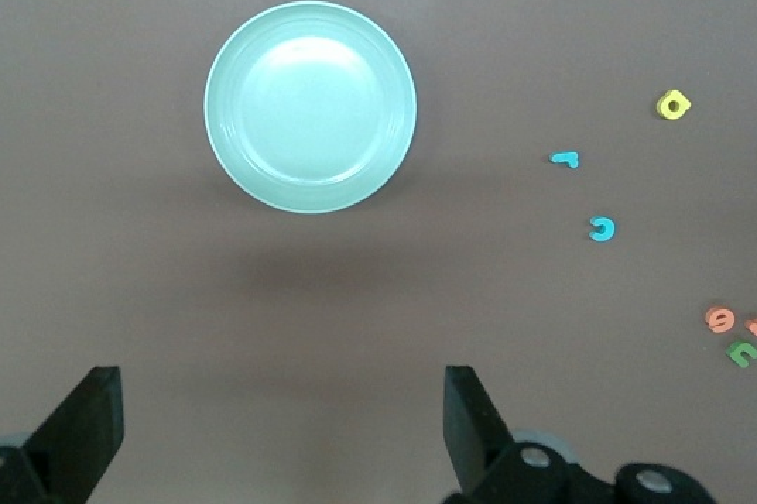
(1) Determine the lateral and vertical displacement of the end effector required to align it with the plate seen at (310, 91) in the gripper's frame. Round it. Answer in a sentence.
Solution: For a straight-on approach to the plate, shift the end effector 0 cm to the right and 11 cm up.
(2) if the hand moves 20 cm straight ahead, does it still fall short of the plate
Yes or no?
Solution: yes
